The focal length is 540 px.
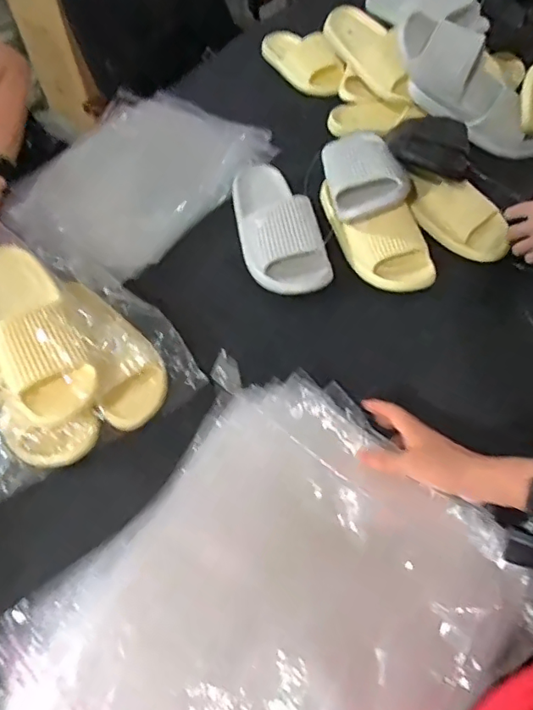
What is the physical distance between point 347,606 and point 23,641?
284 millimetres

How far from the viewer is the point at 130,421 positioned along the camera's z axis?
2.168 ft

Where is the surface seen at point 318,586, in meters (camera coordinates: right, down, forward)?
(0.046, 0.210, 0.502)

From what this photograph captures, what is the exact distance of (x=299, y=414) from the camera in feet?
1.882

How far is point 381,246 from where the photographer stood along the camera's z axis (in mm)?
776

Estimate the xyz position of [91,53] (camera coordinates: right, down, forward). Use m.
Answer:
(-0.503, -0.867, 1.479)

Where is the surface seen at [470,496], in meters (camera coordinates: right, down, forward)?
(0.184, 0.127, 0.501)

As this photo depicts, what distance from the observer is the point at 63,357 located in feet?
1.944

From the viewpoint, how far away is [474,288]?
0.783 meters

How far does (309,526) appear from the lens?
0.529 meters

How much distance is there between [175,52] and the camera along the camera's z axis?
1.459 metres

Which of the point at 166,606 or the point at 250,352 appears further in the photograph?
the point at 250,352

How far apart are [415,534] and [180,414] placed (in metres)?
0.309

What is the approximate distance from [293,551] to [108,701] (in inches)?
7.73

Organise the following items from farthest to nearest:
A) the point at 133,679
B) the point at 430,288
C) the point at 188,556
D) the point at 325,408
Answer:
the point at 430,288 > the point at 325,408 > the point at 188,556 > the point at 133,679

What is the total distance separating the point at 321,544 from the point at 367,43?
0.904 m

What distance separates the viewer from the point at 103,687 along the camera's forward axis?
455mm

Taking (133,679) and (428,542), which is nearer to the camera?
(133,679)

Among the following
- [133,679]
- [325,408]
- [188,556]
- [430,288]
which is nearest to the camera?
[133,679]

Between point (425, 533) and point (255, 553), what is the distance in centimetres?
16.3

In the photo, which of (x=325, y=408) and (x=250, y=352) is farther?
(x=250, y=352)

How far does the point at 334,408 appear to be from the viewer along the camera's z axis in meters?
0.574

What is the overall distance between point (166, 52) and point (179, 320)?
1.057 metres
